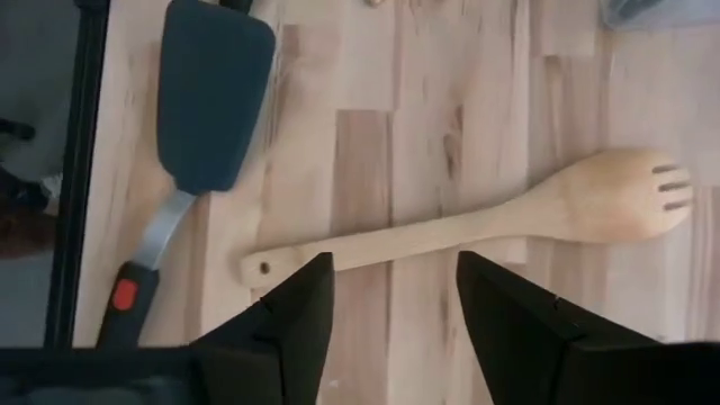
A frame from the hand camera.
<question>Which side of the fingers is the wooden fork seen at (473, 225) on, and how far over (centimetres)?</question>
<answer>Right 5.9 centimeters.</answer>
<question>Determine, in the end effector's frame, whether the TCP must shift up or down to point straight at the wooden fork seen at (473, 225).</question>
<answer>Down.</answer>
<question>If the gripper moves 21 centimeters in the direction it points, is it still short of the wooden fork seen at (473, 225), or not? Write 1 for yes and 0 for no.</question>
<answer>0</answer>
